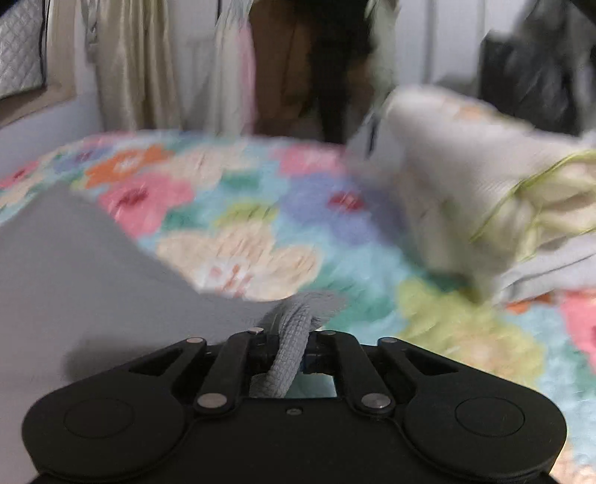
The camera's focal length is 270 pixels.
Which of the two, the point at [313, 202] or the point at [350, 341], is further from the camera?
[A] the point at [313, 202]
[B] the point at [350, 341]
[A] the point at [313, 202]
From where the camera sits, does the point at [341, 336] lie nearer than the point at [114, 166]?
[A] Yes
[B] No
[A] Yes
Is the point at [411, 316] nearer to the camera than the point at [200, 115], or the other way round?
[A] the point at [411, 316]
[B] the point at [200, 115]
[A] the point at [411, 316]
